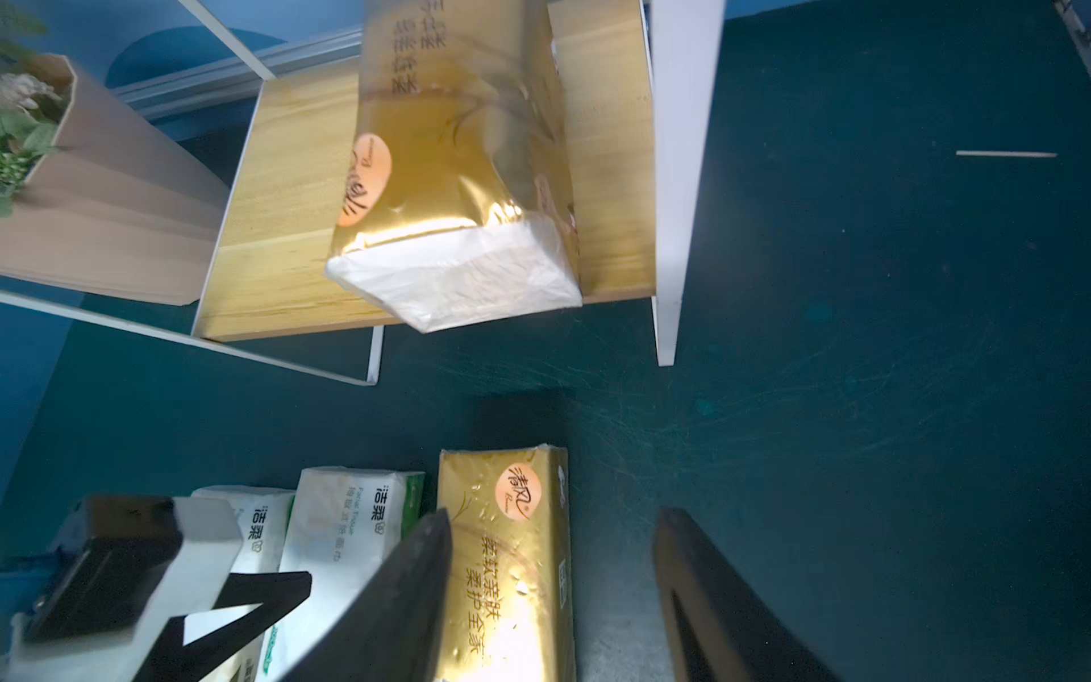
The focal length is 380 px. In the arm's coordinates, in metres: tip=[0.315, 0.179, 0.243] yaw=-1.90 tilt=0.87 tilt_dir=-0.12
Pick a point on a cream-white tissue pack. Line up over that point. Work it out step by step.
Cream-white tissue pack: pixel (358, 507)
Where the gripper would land: (617, 505)
Offset right in the image ≈ -0.195 m
Offset up in the image ≈ -0.003 m
Image right, in the arm's axes = (cos(yaw), sin(yaw)) = (cos(-1.90), sin(-1.90)) = (-0.323, -0.946)
Image up, in the arm's axes = (-sin(yaw), cos(yaw)) = (0.946, -0.323)
Move = offset right * image right + offset up * image up = -0.195 * (-0.323, -0.946) + (-0.003) * (0.946, -0.323) = (0.060, 0.185) m
New position = tip + move = (0.315, 0.179) + (0.060, 0.185) = (0.375, 0.364) m
Distance to move = sqrt(0.060^2 + 0.185^2) = 0.194 m
Already lined up (within 0.02 m)? 0.194 >= 0.02, so no
